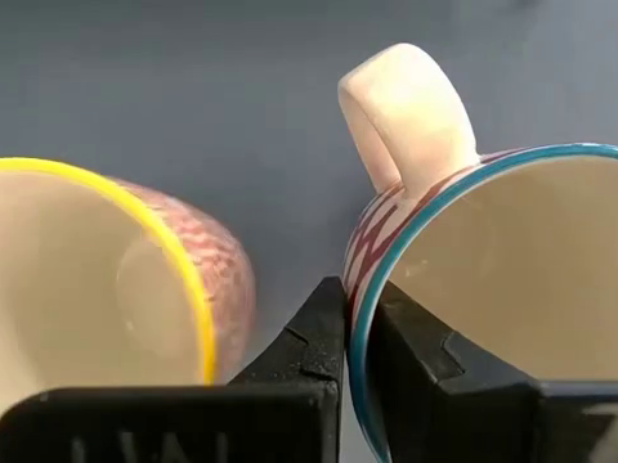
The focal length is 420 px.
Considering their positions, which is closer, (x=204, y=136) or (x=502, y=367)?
(x=502, y=367)

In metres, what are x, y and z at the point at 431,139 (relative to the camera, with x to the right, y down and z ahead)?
(0.026, -0.020, 0.089)

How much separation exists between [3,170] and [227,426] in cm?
7.4

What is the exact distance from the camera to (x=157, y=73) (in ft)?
0.571

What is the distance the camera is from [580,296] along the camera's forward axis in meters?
0.112

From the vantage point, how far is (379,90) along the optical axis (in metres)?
0.088

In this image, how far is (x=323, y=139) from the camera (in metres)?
0.172

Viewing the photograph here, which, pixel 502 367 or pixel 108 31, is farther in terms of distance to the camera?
pixel 108 31

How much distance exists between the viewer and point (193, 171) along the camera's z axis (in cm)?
17.4

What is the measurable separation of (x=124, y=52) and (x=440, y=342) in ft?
0.558

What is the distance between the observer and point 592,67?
0.554 feet

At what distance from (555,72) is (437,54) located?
5.0cm

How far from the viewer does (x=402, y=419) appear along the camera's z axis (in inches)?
2.91

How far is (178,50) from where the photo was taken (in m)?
0.174

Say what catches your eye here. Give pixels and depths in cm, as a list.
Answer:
- handle (411, 109): 8.8 cm

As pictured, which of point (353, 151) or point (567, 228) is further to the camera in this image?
point (353, 151)

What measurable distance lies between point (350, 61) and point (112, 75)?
0.320ft

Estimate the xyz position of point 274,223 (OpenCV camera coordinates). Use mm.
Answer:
(-14, -3, 173)
